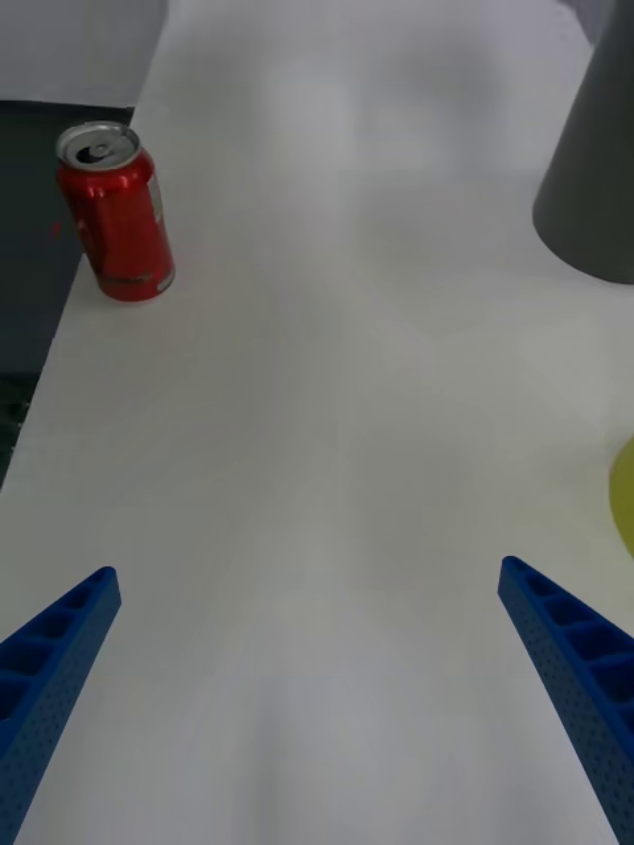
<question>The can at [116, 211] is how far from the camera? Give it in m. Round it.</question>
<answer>Approximately 0.36 metres.</answer>
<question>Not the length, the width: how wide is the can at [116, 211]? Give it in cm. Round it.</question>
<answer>Roughly 6 centimetres.</answer>
